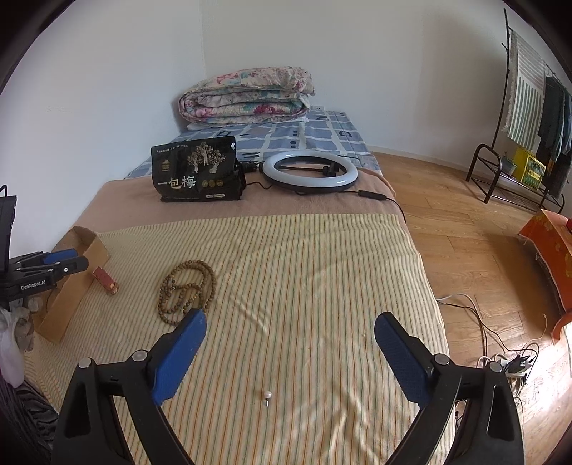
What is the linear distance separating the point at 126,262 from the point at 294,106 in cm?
106.4

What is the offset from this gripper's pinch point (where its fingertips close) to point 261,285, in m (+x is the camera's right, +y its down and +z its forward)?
(-0.041, 0.019, 0.197)

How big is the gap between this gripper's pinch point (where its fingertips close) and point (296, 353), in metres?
0.16

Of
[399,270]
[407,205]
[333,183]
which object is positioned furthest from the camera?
[407,205]

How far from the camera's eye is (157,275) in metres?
0.34

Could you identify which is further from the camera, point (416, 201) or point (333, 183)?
point (416, 201)

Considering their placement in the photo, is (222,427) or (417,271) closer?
(222,427)

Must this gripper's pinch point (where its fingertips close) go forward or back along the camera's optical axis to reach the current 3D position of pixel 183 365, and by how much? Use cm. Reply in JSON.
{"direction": "back", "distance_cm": 5.0}

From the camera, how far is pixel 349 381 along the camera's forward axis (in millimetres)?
222

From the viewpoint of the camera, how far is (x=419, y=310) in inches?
11.18

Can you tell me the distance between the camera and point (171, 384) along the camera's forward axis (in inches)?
2.59

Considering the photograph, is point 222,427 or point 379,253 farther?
point 379,253

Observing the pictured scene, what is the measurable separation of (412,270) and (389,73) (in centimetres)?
155.0

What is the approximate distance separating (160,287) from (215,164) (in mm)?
289

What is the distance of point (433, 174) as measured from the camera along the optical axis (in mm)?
1341

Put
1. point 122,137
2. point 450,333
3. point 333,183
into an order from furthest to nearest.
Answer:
point 122,137
point 450,333
point 333,183

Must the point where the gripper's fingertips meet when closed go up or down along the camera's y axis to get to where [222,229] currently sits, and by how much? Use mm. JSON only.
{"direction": "up", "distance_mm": 74}

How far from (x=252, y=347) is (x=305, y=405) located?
0.10m

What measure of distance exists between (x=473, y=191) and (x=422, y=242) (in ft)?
3.27

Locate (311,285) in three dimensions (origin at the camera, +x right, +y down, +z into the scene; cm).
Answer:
(3.5, 5.4, 32.4)

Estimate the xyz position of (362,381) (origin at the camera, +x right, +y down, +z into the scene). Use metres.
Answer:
(0.090, 0.160, 0.220)

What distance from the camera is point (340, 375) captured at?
229 millimetres

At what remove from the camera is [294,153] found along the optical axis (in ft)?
2.09

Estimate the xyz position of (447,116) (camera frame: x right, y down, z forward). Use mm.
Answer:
(1277, -1056, 1168)

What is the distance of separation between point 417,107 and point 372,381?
1801 mm

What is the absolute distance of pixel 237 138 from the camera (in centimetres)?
86.7

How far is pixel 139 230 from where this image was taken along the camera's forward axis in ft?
1.41
